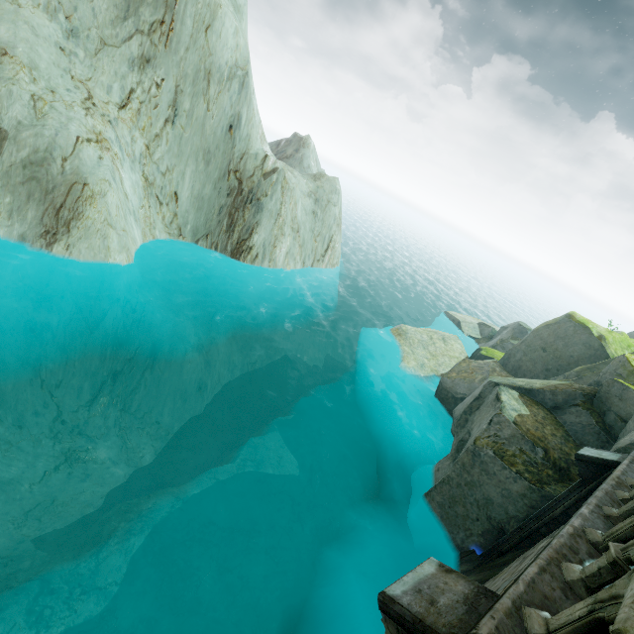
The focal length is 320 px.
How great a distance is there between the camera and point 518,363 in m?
18.0

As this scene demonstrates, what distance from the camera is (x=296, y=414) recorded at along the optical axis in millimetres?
17109

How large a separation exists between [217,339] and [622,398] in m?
18.6

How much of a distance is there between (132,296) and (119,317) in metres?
1.17

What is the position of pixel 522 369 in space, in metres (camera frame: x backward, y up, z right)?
(-17.72, -2.91, 11.49)

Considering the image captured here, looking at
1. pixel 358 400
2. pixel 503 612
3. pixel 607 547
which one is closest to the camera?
pixel 503 612

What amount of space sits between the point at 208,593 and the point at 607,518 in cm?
1029

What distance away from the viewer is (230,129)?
18500mm

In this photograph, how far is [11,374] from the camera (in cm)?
1242

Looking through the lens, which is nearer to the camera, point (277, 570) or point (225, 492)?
point (277, 570)

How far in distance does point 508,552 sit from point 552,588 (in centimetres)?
698

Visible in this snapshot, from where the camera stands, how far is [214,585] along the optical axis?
9562 millimetres

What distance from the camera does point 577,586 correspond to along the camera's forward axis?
3078mm

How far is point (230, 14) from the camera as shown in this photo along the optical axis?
16922mm

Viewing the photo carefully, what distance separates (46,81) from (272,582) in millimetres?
20892

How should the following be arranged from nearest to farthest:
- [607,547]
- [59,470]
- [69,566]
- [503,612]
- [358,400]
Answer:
[503,612] → [607,547] → [69,566] → [59,470] → [358,400]

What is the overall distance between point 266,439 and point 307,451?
6.80ft

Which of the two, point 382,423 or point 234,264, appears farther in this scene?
point 234,264

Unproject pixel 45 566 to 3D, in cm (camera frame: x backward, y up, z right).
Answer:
(-914, -718, -784)

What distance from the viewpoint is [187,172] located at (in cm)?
1831

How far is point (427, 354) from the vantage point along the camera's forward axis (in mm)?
20734

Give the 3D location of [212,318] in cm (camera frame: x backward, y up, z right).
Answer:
(-1981, -9, -653)

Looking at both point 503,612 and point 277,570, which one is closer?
point 503,612
